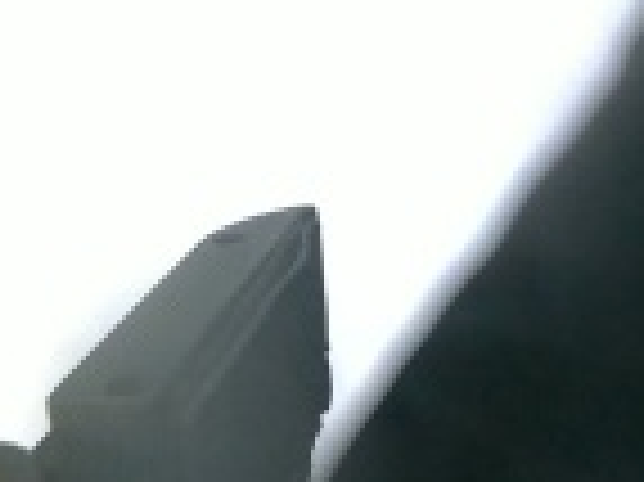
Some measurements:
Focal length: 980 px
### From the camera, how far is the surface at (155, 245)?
Estimated at 6.3 inches.

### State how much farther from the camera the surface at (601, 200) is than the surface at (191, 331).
The surface at (601, 200) is 2.8 inches farther back.

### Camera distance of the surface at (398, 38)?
Its depth is about 6.6 inches.

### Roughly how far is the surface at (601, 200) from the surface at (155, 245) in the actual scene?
Straight line: 2.7 inches.

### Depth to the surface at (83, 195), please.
Its depth is about 6.6 inches.

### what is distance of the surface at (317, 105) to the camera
6.5 inches, roughly.

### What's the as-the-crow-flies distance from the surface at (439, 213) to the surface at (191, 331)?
It comes to 3.1 inches.

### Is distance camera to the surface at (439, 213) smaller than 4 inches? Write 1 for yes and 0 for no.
0

